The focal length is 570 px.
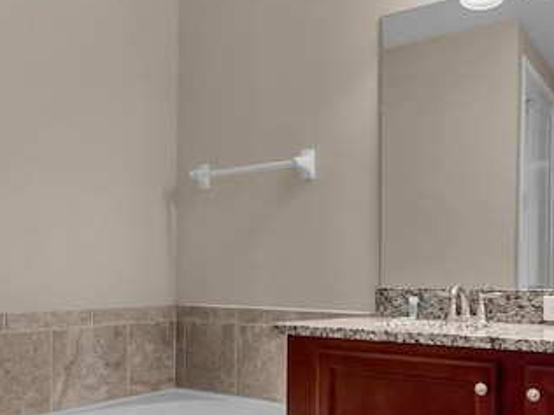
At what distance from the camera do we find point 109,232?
257 cm

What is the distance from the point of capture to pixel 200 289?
2.71 m

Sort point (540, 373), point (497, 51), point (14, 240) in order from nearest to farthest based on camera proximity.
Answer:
1. point (540, 373)
2. point (497, 51)
3. point (14, 240)

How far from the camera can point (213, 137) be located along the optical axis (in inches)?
108

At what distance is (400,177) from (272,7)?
0.99 meters

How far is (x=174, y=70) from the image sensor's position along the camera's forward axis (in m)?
2.90

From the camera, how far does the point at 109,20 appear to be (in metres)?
2.67

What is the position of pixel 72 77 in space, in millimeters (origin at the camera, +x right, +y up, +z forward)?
(-764, 485, 2508)

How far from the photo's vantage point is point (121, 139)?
8.71 feet

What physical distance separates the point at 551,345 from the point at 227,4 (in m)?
2.15

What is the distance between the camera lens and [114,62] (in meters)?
2.66

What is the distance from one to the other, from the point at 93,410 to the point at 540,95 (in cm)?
203

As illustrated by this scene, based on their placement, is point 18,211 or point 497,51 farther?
point 18,211

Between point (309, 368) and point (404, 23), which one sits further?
point (404, 23)

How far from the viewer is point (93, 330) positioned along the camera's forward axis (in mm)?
2445

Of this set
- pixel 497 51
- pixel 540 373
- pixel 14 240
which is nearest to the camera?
pixel 540 373

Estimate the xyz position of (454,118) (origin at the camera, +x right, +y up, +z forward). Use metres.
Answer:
(0.63, 0.31, 1.96)

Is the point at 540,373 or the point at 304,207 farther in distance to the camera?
the point at 304,207

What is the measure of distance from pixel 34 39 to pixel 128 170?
22.8 inches

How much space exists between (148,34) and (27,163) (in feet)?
2.78

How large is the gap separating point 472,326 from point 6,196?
1701mm

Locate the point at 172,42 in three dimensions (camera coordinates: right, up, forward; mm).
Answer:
(-451, 745, 2915)

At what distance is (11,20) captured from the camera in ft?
7.73
